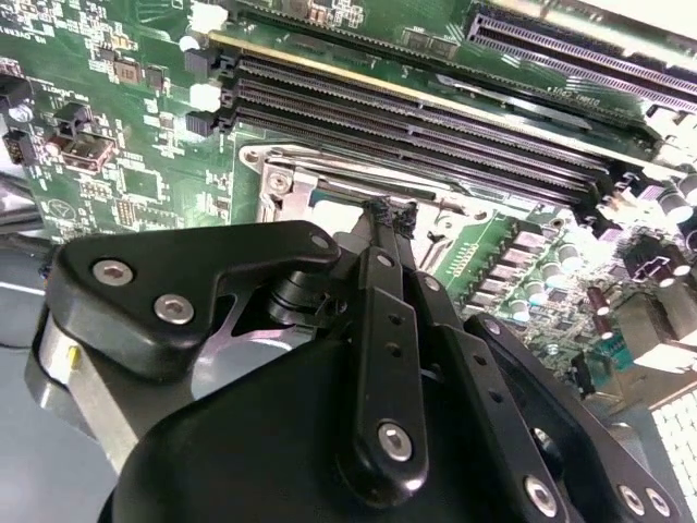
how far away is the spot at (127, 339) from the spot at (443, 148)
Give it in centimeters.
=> The spot at (443, 148) and the spot at (127, 339) sit about 12.2 cm from each other.
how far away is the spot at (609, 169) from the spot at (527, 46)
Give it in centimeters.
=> The spot at (527, 46) and the spot at (609, 169) sit about 5.8 cm from each other.
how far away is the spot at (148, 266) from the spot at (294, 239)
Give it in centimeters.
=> The spot at (294, 239) and the spot at (148, 266) sit about 4.0 cm from each other.
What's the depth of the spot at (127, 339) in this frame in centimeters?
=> Looking through the camera, the spot at (127, 339) is about 6.7 cm away.
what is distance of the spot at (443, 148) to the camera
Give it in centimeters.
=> From the viewpoint of this photo, the spot at (443, 148) is 15.4 cm away.
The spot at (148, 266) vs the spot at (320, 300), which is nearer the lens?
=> In the depth comparison of the spot at (148, 266) and the spot at (320, 300), the closer one is the spot at (148, 266).
